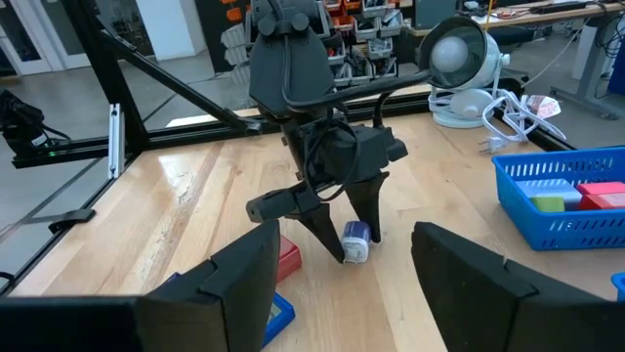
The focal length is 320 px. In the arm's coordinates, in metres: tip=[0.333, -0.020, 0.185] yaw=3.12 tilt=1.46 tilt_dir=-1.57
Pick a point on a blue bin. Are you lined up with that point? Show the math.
Blue bin: pixel (584, 229)
Going straight down, the gripper lands: below the image
Gap right in the image ≈ 0.225 m
Gap up in the image ≈ 0.149 m
Image right, in the arm's axes = (cos(yaw), sin(yaw)) = (cos(3.12), sin(3.12)) = (-1.000, 0.022)
Image up, in the arm's axes = (-sin(yaw), cos(yaw)) = (-0.022, -1.000)
Move = gap right × image right + gap up × image up = 0.225 × (-1.000, 0.022) + 0.149 × (-0.022, -1.000) = (-0.228, -0.144) m
New position = tip + move = (0.333, -0.020) + (-0.228, -0.144) = (0.105, -0.164) m
Length of the move = √((-0.228)² + (-0.144)²) = 0.270 m
Lined up (within 0.02 m)? 0.270 ≥ 0.02, so no
